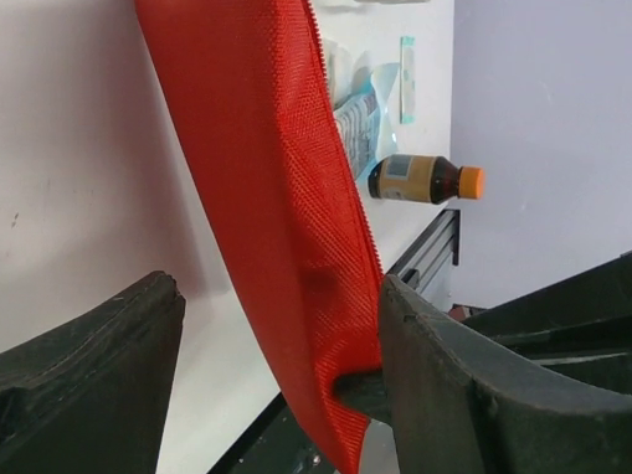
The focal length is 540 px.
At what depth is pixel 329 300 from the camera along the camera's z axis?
0.162 m

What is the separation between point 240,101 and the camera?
165 millimetres

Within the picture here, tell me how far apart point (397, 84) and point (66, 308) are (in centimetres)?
41.9

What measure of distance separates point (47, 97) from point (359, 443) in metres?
0.173

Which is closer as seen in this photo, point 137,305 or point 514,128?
point 137,305

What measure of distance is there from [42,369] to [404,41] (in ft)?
1.727

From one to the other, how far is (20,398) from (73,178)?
171mm

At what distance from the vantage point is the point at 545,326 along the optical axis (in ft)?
0.639

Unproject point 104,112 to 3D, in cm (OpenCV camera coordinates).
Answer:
(-9.1, -5.4, 22.5)

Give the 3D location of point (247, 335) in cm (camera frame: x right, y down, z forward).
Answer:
(-4.5, 6.4, 35.2)

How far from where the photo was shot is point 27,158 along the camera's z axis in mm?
196

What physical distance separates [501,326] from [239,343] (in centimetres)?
19.1

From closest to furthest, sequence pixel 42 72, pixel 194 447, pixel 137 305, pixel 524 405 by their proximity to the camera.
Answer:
pixel 524 405, pixel 137 305, pixel 42 72, pixel 194 447

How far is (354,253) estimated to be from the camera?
0.525 ft

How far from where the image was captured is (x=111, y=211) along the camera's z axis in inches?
9.28

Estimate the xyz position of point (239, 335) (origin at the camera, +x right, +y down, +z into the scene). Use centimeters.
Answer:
(-4.9, 6.3, 34.3)

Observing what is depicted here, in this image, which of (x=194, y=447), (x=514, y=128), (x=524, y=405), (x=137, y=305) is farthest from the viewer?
(x=514, y=128)

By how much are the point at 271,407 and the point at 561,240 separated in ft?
1.815

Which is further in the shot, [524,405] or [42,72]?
[42,72]

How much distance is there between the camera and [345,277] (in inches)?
6.30

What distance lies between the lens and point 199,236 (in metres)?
0.294

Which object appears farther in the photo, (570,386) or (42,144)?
(42,144)

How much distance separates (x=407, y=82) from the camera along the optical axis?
0.565 m
